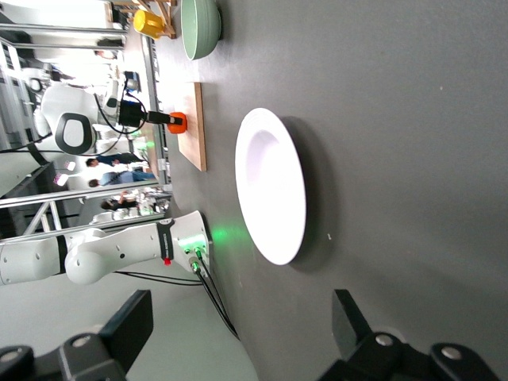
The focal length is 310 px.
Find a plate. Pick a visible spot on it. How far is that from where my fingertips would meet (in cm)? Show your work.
Where the fingertips would meet: pixel (236, 303), depth ≈ 16.4 cm
Plate: pixel (271, 186), depth ≈ 46.8 cm
Forward = object depth - fingertip depth = 46.8 - 16.4 = 30.4 cm
Right of the fingertips ≈ 3.3 cm
Down from the fingertips ≈ -6.8 cm
Total distance = √(forward² + right² + down²) = √(30.4² + 3.3² + (-6.8)²) = 31.3 cm
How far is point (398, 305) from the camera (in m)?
0.281
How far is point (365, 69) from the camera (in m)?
0.274
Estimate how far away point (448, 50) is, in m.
0.206
